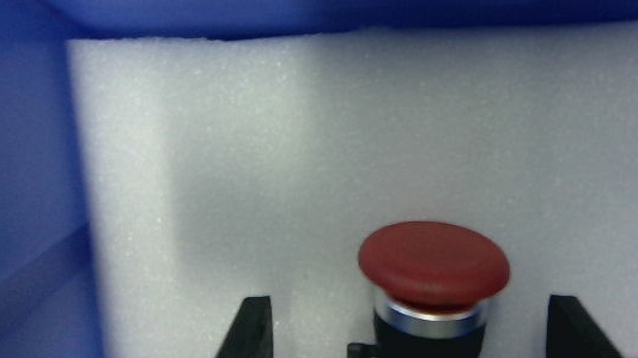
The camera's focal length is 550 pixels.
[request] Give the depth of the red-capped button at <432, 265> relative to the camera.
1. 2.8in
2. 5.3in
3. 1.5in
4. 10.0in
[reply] 2
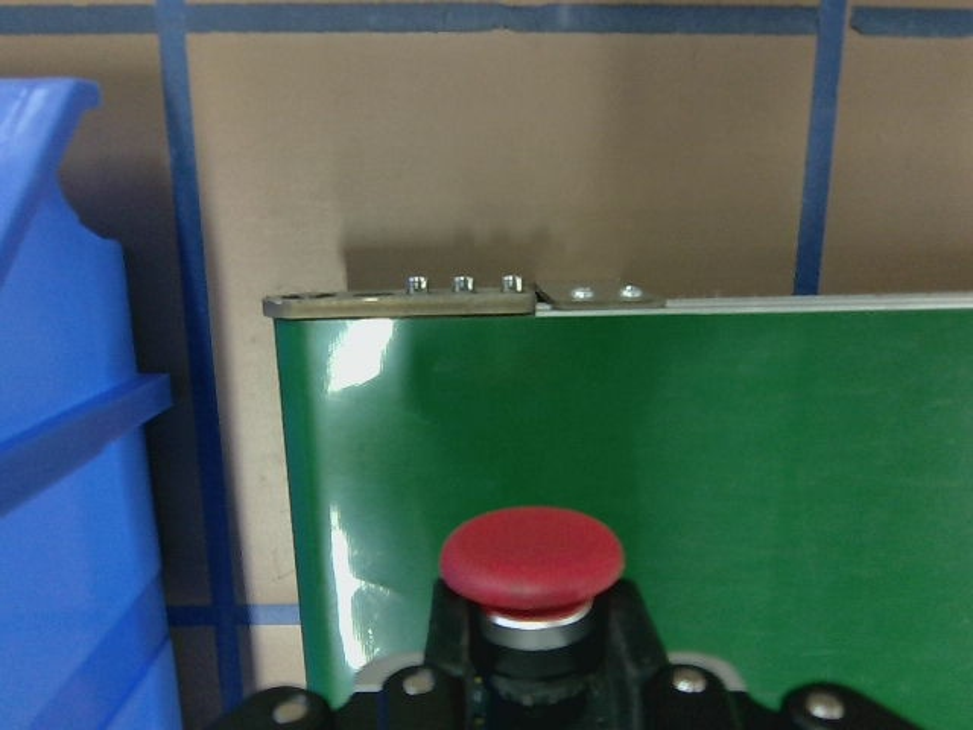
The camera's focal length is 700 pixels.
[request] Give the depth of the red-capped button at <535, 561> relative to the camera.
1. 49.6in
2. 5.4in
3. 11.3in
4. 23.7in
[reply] 2
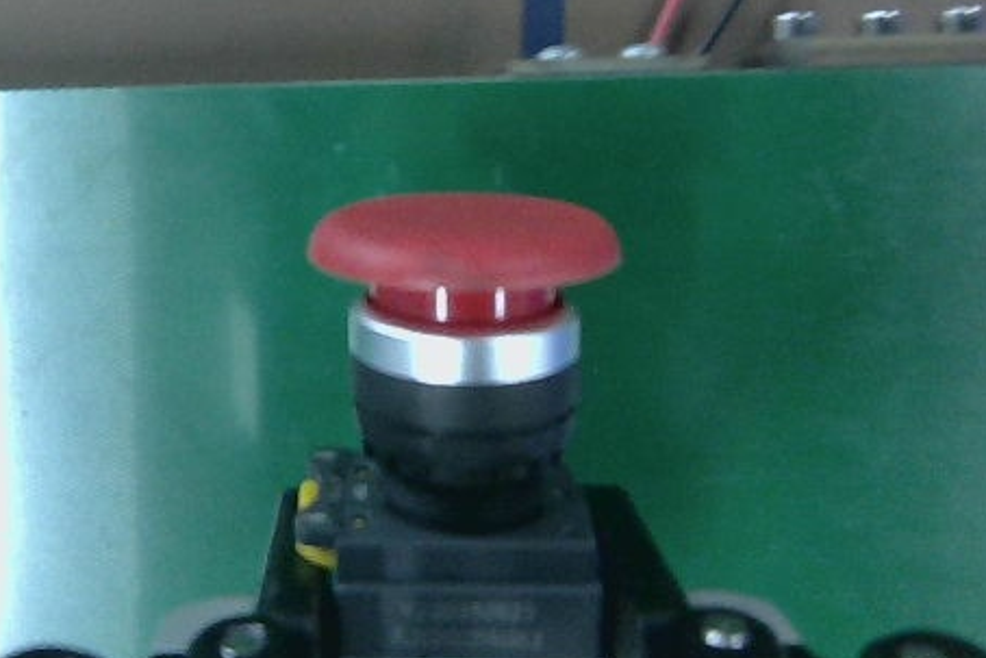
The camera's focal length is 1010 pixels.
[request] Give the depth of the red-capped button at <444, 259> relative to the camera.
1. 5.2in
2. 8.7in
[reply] 1
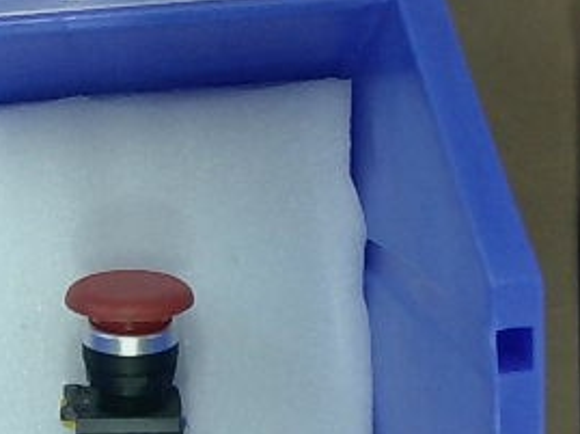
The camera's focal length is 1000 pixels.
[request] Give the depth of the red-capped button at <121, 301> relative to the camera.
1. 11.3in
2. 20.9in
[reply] 1
